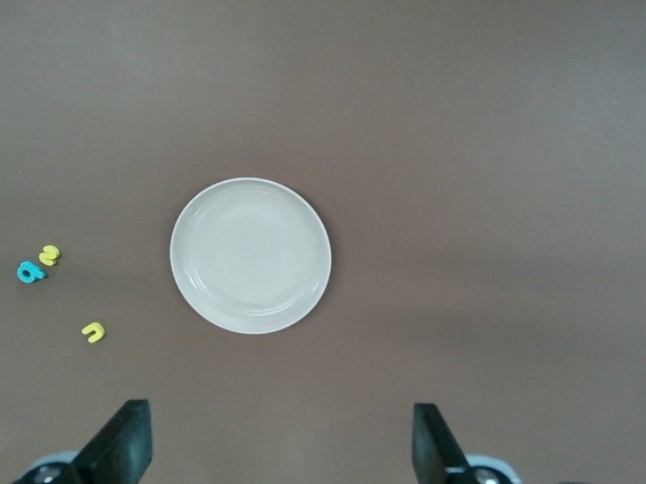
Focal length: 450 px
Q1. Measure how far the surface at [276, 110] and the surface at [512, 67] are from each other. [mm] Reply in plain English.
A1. That's roughly 277 mm.

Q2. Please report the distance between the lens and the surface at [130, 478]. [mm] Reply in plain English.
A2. It's about 131 mm away.

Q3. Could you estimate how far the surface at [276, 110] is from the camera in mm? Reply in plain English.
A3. That's 530 mm.

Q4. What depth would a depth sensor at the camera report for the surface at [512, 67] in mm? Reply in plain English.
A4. It's roughly 515 mm from the lens.

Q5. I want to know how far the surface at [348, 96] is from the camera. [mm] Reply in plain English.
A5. Depth: 525 mm.

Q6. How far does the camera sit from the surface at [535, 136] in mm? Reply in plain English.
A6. 532 mm or so.

